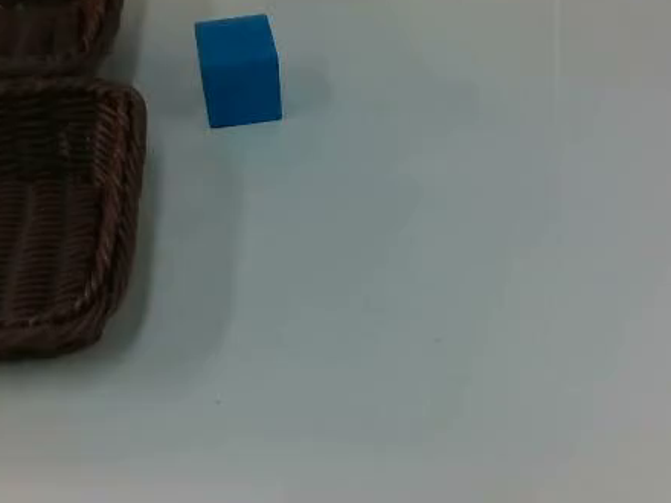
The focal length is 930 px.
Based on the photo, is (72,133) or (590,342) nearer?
(590,342)

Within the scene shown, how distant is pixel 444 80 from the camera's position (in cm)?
65.7

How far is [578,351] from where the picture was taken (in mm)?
489

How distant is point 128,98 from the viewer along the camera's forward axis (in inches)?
21.01

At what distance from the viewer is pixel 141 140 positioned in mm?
516

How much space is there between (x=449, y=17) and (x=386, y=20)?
4.6 cm

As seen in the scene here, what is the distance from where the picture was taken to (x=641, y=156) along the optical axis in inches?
23.57

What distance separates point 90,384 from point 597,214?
1.011 ft

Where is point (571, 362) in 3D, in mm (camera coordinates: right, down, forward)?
(121, 57, 483)

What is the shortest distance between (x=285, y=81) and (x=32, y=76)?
0.584ft

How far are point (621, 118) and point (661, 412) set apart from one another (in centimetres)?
23.4

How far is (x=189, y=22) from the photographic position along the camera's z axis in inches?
28.06

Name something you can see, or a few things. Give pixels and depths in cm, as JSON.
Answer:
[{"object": "blue cube", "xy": [238, 70], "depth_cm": 59.2}]

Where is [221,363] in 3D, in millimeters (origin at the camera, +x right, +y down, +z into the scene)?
(-60, 59, 483)

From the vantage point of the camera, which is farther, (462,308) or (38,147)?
(38,147)

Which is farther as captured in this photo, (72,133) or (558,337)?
(72,133)

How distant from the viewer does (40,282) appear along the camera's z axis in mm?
507

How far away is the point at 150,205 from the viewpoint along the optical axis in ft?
1.871
